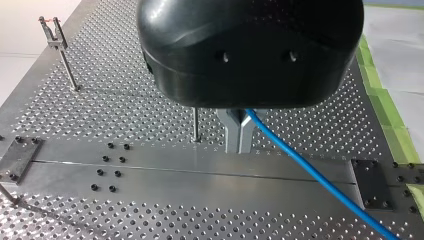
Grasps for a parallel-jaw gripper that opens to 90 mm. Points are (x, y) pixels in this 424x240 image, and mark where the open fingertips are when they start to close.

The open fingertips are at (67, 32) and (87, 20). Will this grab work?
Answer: No

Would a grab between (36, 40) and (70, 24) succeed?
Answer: Yes

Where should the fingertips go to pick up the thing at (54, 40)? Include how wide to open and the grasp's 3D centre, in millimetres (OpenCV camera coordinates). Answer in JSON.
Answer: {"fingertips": [[41, 38], [65, 26]], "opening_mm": 50, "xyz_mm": [-301, -176, 571]}

